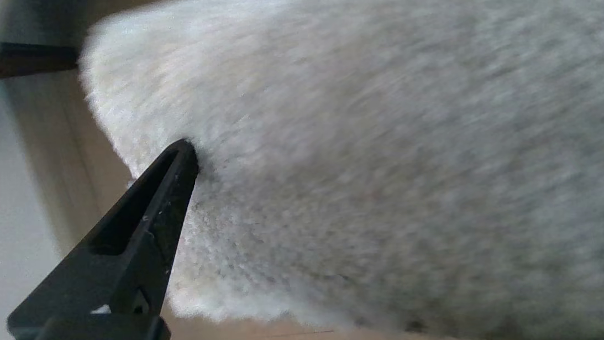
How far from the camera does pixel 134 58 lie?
0.11 meters

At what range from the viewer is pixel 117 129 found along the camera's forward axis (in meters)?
0.12

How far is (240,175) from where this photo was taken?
0.351 ft

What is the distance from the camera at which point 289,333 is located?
36.1 centimetres

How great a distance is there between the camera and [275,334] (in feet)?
1.22

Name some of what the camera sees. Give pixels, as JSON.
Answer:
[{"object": "rug", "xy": [385, 153]}]

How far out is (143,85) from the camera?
11.3cm

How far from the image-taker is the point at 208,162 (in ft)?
0.36
